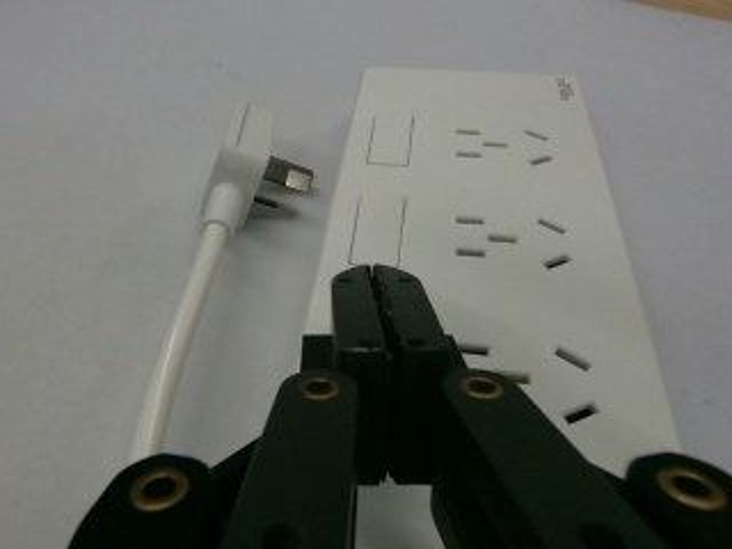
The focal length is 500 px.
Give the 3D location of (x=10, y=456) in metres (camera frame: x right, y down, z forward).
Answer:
(-0.096, 0.049, 0.127)

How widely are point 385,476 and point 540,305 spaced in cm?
6.9

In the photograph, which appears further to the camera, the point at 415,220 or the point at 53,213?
the point at 53,213

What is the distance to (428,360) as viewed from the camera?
7.5 centimetres

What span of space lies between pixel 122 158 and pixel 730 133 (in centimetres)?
25.5

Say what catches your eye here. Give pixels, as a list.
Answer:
- white cable (181, 332)

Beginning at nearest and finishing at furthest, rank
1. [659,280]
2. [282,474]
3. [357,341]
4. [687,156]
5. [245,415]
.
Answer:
1. [282,474]
2. [357,341]
3. [245,415]
4. [659,280]
5. [687,156]

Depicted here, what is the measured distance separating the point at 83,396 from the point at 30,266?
62 millimetres

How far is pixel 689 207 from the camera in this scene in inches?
7.41

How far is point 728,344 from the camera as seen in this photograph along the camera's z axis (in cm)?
15.2

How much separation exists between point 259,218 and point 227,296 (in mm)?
36

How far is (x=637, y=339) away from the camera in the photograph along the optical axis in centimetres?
12.5

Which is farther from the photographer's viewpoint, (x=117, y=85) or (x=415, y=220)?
(x=117, y=85)

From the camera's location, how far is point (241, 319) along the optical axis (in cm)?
15.6

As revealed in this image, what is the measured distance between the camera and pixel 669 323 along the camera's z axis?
0.157 metres

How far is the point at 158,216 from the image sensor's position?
185mm

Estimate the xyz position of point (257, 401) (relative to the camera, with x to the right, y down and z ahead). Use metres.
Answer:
(-0.031, 0.036, 0.138)

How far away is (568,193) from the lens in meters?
0.157
